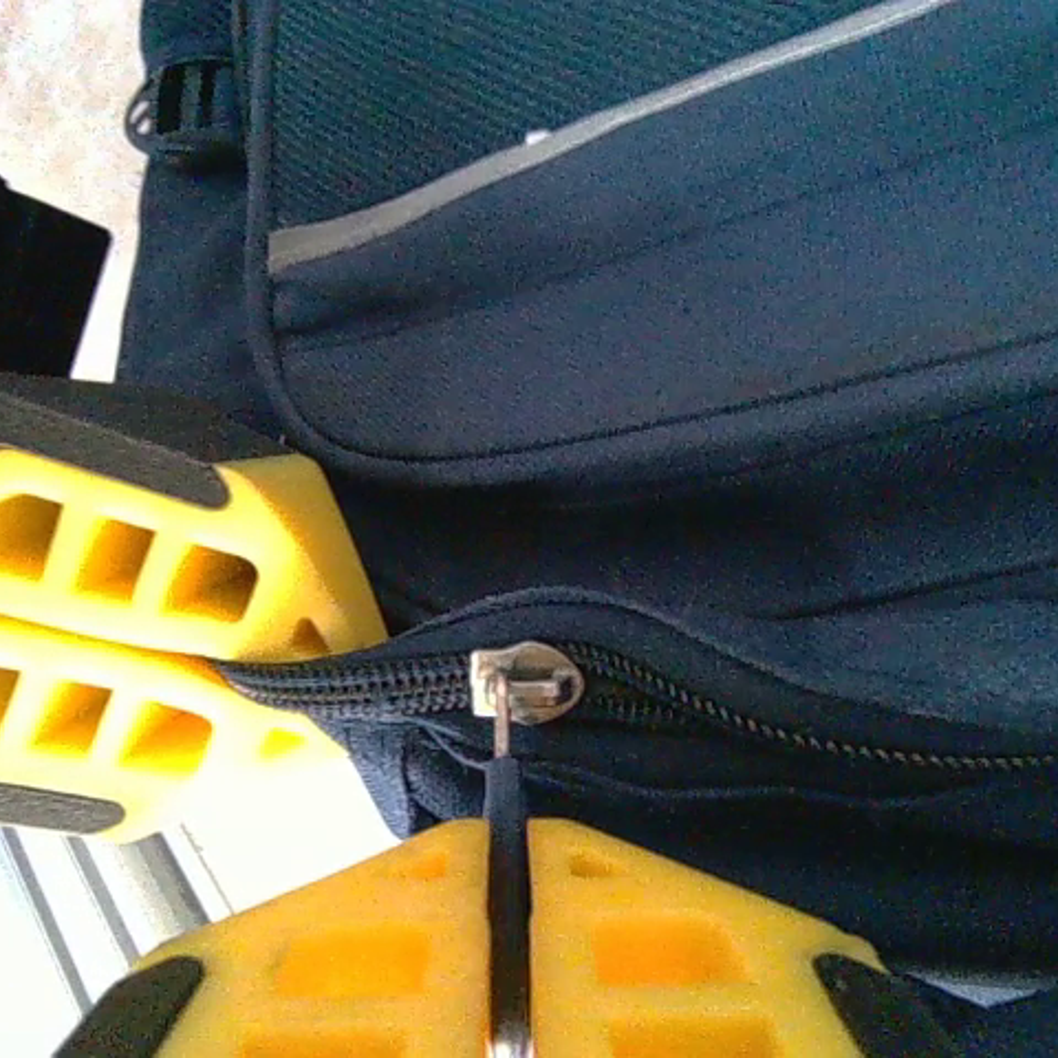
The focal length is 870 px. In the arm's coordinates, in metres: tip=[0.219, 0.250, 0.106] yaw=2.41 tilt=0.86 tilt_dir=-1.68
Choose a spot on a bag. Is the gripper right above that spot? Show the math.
Bag: at (730, 353)
Where the gripper would land: (620, 839)
Offset right in the picture ~ 0.016 m
Offset up in the picture ~ 0.067 m
Picture right, in the arm's axes = (cos(yaw), sin(yaw)) = (cos(2.41), sin(2.41)) = (-0.744, 0.668)
Picture up, in the arm's axes = (-sin(yaw), cos(yaw)) = (-0.668, -0.744)
Move = offset right * picture right + offset up * picture up = 0.016 * (-0.744, 0.668) + 0.067 * (-0.668, -0.744) = (-0.057, -0.039) m
Target = tip + move = (0.219, 0.250) + (-0.057, -0.039) = (0.162, 0.211) m
Length of the move = sqrt((-0.057)**2 + (-0.039)**2) = 0.069 m
Lined up (within 0.02 m)? 0.069 >= 0.02, so no
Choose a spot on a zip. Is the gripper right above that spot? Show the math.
Zip: at (622, 693)
Where the gripper would land: (620, 839)
Offset right in the picture ~ 0.006 m
Offset up in the picture ~ 0.019 m
Picture right, in the arm's axes = (cos(yaw), sin(yaw)) = (cos(2.41), sin(2.41)) = (-0.744, 0.668)
Picture up, in the arm's axes = (-sin(yaw), cos(yaw)) = (-0.668, -0.744)
Move = offset right * picture right + offset up * picture up = 0.006 * (-0.744, 0.668) + 0.019 * (-0.668, -0.744) = (-0.017, -0.010) m
Target = tip + move = (0.219, 0.250) + (-0.017, -0.010) = (0.202, 0.240) m
Length of the move = sqrt((-0.017)**2 + (-0.010)**2) = 0.01972 m
Lined up (within 0.02 m)? 0.01972 < 0.02, so yes
